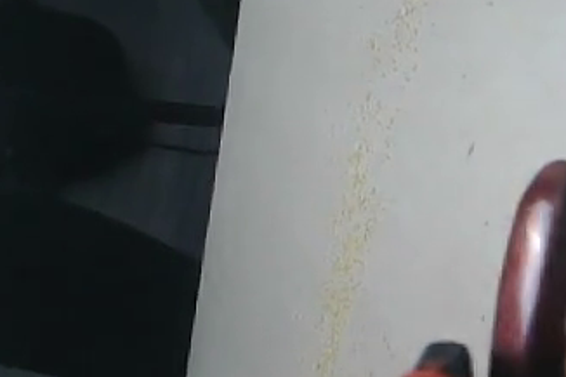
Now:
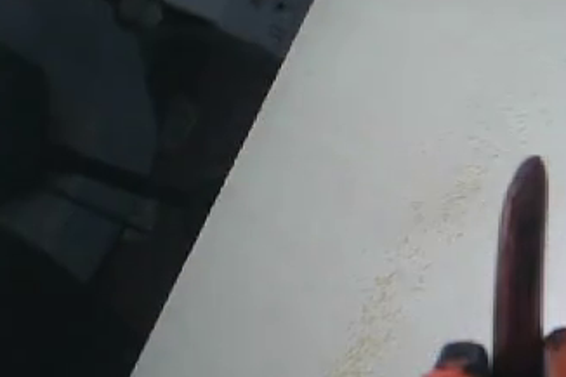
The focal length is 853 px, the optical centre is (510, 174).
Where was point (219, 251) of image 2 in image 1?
[233, 168]
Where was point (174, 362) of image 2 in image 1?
[219, 303]
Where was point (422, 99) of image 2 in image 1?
out of view
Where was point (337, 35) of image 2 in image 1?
out of view
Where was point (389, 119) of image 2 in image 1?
out of view
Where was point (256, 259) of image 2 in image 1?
[257, 168]
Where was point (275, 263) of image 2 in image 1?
[271, 167]
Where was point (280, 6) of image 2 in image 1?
out of view
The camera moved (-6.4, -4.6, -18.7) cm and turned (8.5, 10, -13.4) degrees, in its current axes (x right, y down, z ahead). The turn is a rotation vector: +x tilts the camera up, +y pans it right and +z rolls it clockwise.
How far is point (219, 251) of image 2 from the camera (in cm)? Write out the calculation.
In image 1: (233, 168)
Lens distortion: small
With the camera's turn undone = (233, 168) rotated by (-8.5, -10, 13.4) degrees = (51, 211)
Shift in x = 51 − 219 = -168 px
Pixels from centre = 51 − 510 = -459 px
Depth = (focal length × move right − pixels from centre × move ahead) / shift = (853 × (-6.4) − (-459) × (-18.7)) / (-168) = (-5459.2 − 8583.3) / (-168) = -14042.5 / (-168) = 83.6 cm
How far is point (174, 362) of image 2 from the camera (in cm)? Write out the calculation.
In image 1: (219, 303)
Lens distortion: small
With the camera's turn undone = (219, 303) rotated by (-8.5, -10, 13.4) degrees = (-12, 353)
Shift in x = -12 − 174 = -186 px
Pixels from centre = -12 − 510 = -522 px
Depth = (focal length × move right − pixels from centre × move ahead) / shift = (853 × (-6.4) − (-522) × (-18.7)) / (-186) = (-5459.2 − 9761.4) / (-186) = -15220.6 / (-186) = 81.8 cm
